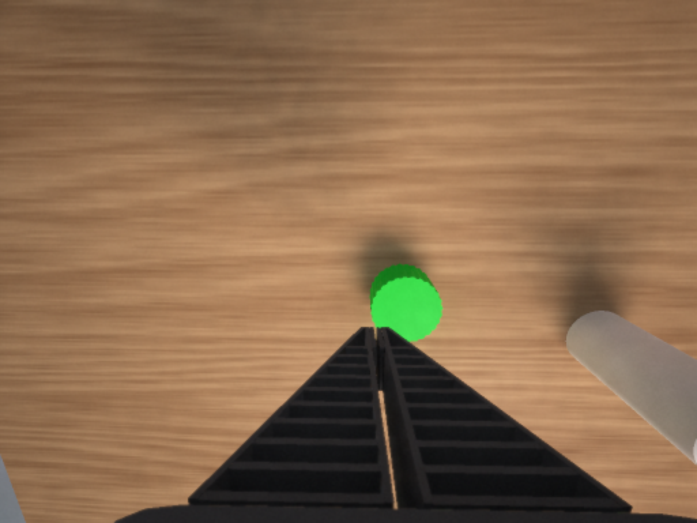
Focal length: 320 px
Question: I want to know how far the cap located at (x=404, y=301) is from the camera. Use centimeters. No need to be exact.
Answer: ~17 centimeters

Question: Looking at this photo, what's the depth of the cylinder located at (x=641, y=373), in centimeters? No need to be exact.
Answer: ~15 centimeters

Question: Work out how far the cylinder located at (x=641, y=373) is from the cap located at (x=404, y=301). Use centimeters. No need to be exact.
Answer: ~11 centimeters

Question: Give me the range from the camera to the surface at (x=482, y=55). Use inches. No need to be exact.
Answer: ~6 inches

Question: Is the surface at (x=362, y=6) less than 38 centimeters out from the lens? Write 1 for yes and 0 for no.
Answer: 1

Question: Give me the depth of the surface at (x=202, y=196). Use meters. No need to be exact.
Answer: ~0.19 meters

